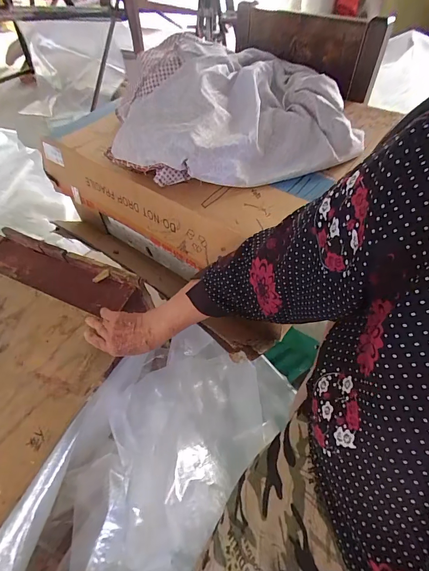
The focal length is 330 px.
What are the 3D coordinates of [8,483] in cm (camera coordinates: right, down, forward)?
(-29.8, 28.7, 47.6)

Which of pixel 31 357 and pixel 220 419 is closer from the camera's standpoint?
pixel 31 357

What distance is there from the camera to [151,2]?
1729mm

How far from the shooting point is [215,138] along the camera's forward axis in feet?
1.804

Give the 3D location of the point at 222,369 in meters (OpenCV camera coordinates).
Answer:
(0.020, 0.194, 0.760)

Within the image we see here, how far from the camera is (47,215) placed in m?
1.070

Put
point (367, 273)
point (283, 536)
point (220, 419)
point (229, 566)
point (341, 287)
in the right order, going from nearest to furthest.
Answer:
point (367, 273) < point (341, 287) < point (283, 536) < point (229, 566) < point (220, 419)

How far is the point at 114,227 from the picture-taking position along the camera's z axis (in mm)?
858

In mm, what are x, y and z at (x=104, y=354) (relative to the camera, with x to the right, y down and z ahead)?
(-193, 121, 578)

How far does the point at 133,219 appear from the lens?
2.285ft

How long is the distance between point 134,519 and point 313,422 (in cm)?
39.5

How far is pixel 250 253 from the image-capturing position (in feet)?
1.341

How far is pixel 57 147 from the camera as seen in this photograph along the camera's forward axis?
74.7cm

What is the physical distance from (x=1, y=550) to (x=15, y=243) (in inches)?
25.43

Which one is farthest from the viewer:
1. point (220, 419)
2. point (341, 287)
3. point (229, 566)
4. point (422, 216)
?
point (220, 419)

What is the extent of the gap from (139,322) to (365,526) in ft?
1.325

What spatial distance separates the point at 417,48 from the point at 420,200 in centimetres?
153.3

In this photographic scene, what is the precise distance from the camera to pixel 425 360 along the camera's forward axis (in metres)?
0.204

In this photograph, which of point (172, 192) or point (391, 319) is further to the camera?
point (172, 192)

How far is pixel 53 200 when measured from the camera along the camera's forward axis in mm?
1103

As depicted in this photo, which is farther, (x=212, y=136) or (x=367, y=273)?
(x=212, y=136)

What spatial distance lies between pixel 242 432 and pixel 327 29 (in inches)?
39.50

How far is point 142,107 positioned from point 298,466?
0.653 metres
